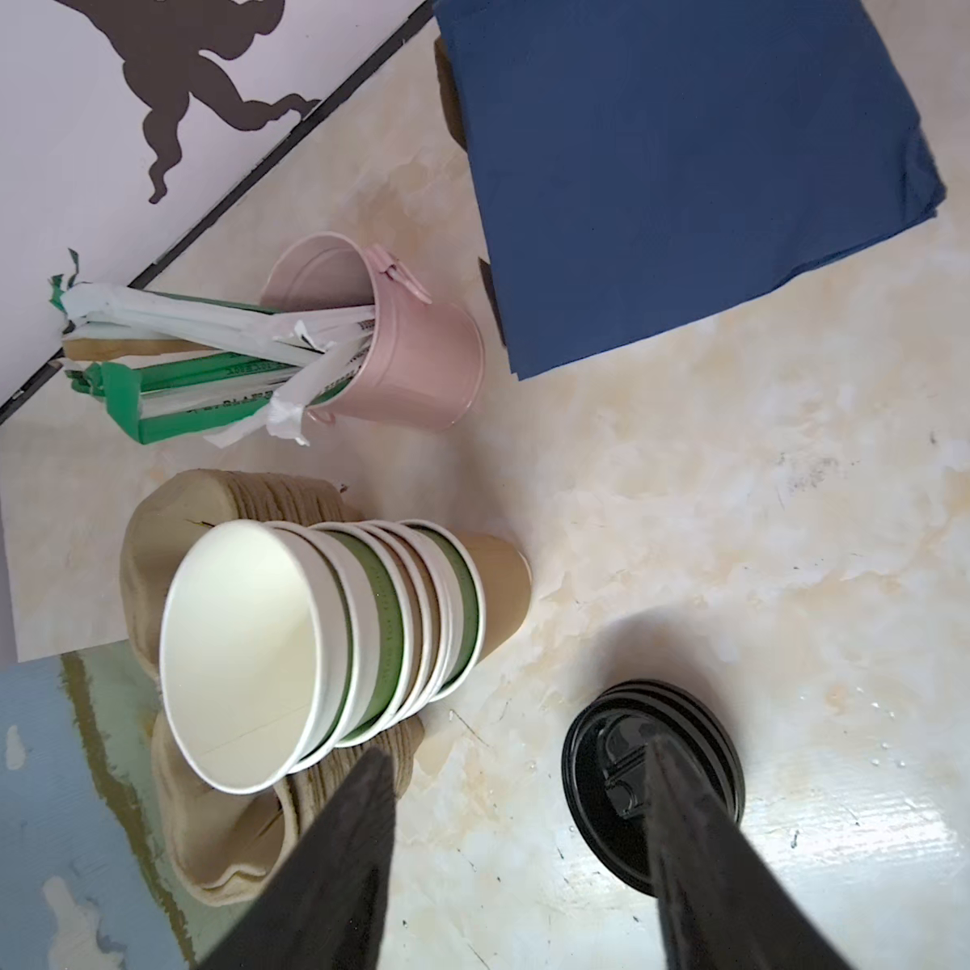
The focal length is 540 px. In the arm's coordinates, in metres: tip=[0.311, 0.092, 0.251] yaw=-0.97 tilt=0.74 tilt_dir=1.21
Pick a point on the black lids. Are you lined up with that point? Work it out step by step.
Black lids: pixel (601, 799)
Where the gripper would land, going straight down: (720, 613)
Error right in the image ≈ -0.062 m
Error up in the image ≈ -0.096 m
Image right, in the arm's axes = (cos(yaw), sin(yaw)) = (cos(-0.97), sin(-0.97)) = (0.565, -0.825)
Image up, in the arm's axes = (-sin(yaw), cos(yaw)) = (0.825, 0.565)
Move = error right × image right + error up × image up = -0.062 × (0.565, -0.825) + (-0.096) × (0.825, 0.565) = (-0.114, -0.003) m
New position = tip + move = (0.311, 0.092) + (-0.114, -0.003) = (0.197, 0.089) m
Length of the move = √((-0.114)² + (-0.003)²) = 0.114 m
Lined up (within 0.02 m)? 0.114 ≥ 0.02, so no
